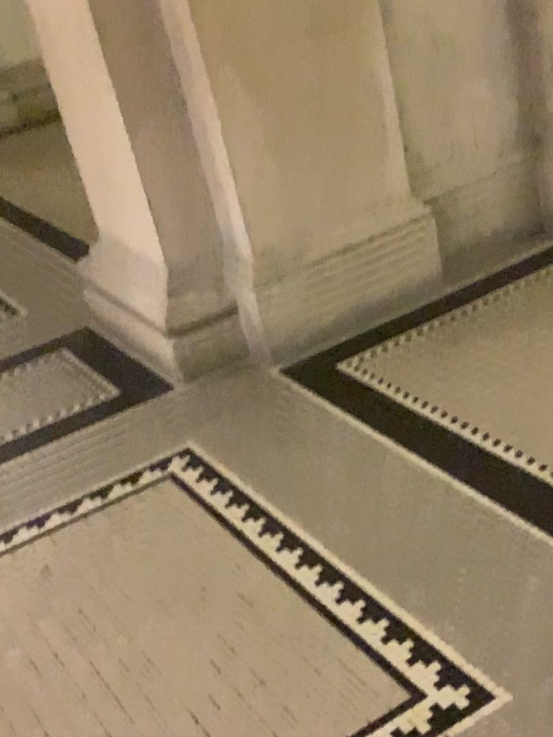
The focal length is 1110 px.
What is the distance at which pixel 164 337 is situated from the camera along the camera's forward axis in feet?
10.6

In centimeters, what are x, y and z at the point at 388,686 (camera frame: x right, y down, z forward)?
(19, 55, 186)

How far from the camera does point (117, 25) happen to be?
9.41ft

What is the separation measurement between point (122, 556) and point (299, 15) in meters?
1.45

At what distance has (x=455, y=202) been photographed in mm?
3388

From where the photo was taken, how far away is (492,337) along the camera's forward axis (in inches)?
119

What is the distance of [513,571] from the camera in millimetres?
2060

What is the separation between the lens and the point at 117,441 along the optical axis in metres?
2.95

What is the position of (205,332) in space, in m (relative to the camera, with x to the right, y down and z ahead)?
(-0.20, -0.10, 3.18)

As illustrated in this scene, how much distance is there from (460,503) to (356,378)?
0.72 metres

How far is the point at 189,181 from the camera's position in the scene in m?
3.03

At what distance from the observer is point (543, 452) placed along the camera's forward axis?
2.42 meters

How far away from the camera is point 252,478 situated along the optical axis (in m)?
2.61

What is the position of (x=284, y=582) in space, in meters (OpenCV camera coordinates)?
(0.01, 0.43, 2.20)
